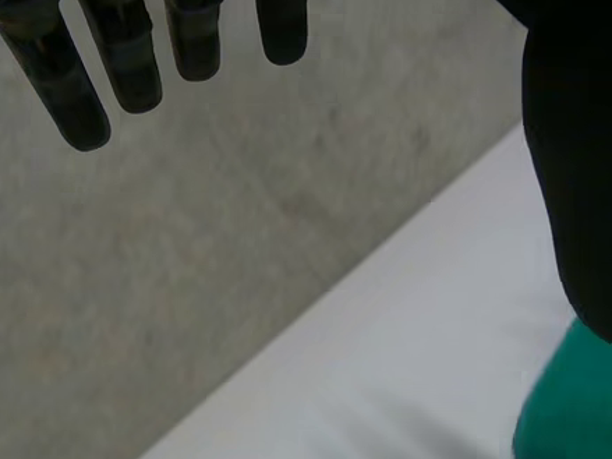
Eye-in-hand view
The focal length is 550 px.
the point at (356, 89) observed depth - 69.6 cm
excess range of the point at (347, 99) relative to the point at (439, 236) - 10.7 cm
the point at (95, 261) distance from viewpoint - 60.8 cm
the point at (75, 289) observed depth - 60.2 cm
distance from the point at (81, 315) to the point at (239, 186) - 23.2 cm
